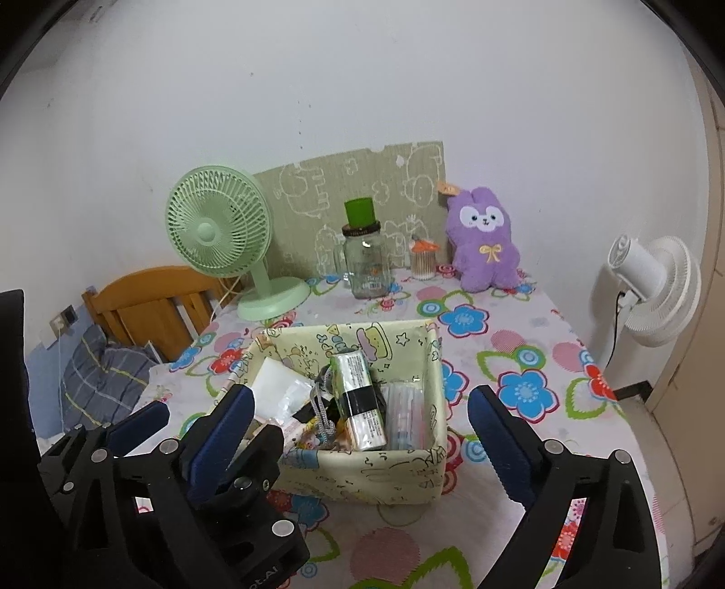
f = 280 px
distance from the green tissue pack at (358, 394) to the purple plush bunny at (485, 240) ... 0.407 metres
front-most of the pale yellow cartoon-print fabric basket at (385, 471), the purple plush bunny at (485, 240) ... the pale yellow cartoon-print fabric basket
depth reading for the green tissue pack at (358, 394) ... 0.185 metres
